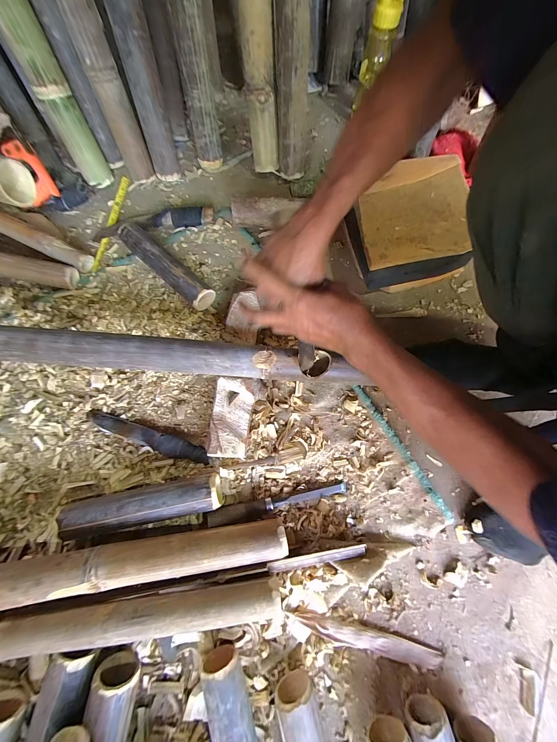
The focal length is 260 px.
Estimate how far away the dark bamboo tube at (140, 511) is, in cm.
43.5
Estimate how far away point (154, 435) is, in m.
0.480
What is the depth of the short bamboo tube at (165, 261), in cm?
58.0
